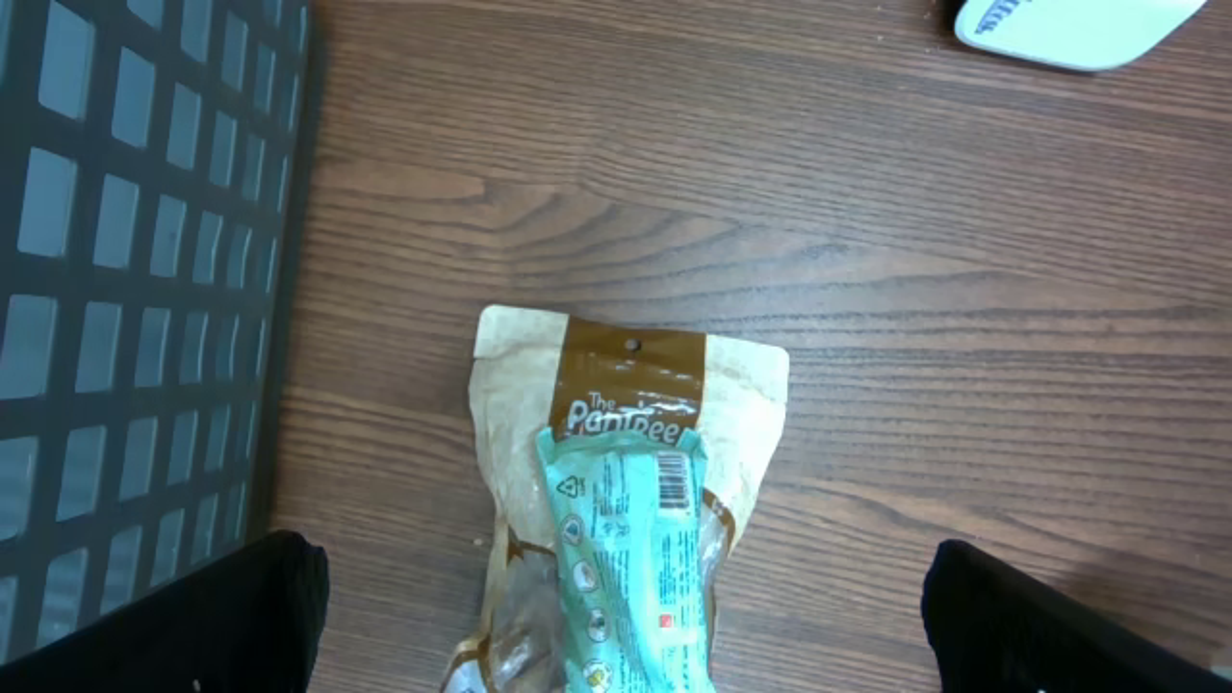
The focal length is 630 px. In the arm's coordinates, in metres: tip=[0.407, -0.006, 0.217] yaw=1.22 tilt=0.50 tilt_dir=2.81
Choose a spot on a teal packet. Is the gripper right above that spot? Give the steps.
Teal packet: pixel (622, 478)
Going straight down, the gripper lands at: (618, 441)
Offset right in the picture ≈ 0.002 m
Offset up in the picture ≈ -0.015 m
Picture right, in the arm's axes = (cos(yaw), sin(yaw)) = (cos(1.22), sin(1.22)) = (0.344, 0.939)
Picture up, in the arm's axes = (-sin(yaw), cos(yaw)) = (-0.939, 0.344)
Move = offset right × picture right + offset up × picture up = 0.002 × (0.344, 0.939) + (-0.015) × (-0.939, 0.344) = (0.015, -0.003) m
Target = tip + move = (0.407, -0.006) + (0.015, -0.003) = (0.422, -0.009) m
Distance to move = √(0.015² + (-0.003)²) = 0.015 m
Lined up (within 0.02 m)? 0.015 < 0.02, so yes
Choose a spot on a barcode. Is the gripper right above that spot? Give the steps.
Barcode: pixel (674, 461)
Going straight down, the gripper lands at: (618, 441)
Offset right in the picture ≈ 0.026 m
Offset up in the picture ≈ -0.009 m
Picture right, in the arm's axes = (cos(yaw), sin(yaw)) = (cos(1.22), sin(1.22)) = (0.344, 0.939)
Picture up, in the arm's axes = (-sin(yaw), cos(yaw)) = (-0.939, 0.344)
Move = offset right × picture right + offset up × picture up = 0.026 × (0.344, 0.939) + (-0.009) × (-0.939, 0.344) = (0.017, 0.021) m
Target = tip + move = (0.407, -0.006) + (0.017, 0.021) = (0.424, 0.015) m
Distance to move = √(0.017² + 0.021²) = 0.027 m
Lined up (within 0.02 m)? 0.027 ≥ 0.02, so no
